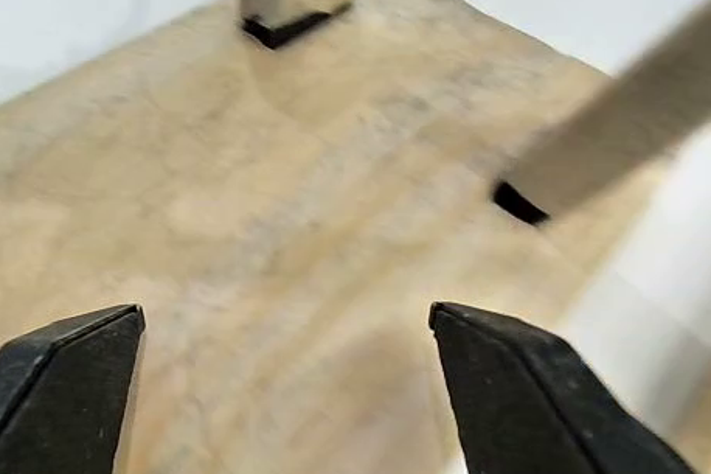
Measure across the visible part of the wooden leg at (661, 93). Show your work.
Real span: about 1.9 cm
Endpoints: (637, 63), (691, 131)
Span in pixels = sqrt((691 - 637)^2 + (131 - 63)^2) = 87 px
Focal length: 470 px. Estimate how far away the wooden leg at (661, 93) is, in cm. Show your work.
Depth = focal length * real span / span in pixels = 470 * 1.9 / 87 = 10.3 cm
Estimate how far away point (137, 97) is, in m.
0.15
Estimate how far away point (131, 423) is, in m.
0.10
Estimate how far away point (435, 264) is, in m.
0.12
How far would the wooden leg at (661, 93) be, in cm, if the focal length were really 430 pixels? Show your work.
Depth = focal length * real span / span in pixels = 430 * 1.9 / 87 = 9.4 cm
